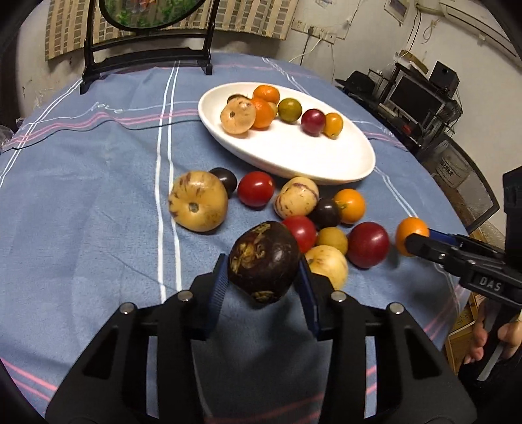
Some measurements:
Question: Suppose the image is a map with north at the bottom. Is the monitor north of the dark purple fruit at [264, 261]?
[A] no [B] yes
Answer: A

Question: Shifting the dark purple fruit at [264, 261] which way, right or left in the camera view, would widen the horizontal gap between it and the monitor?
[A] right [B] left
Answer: B

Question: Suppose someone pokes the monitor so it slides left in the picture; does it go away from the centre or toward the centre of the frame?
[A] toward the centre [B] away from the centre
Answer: A

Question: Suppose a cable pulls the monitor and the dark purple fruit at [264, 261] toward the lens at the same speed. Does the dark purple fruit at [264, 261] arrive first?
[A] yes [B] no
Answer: A

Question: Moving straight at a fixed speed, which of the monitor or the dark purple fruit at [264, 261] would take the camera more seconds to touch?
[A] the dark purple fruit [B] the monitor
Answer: B

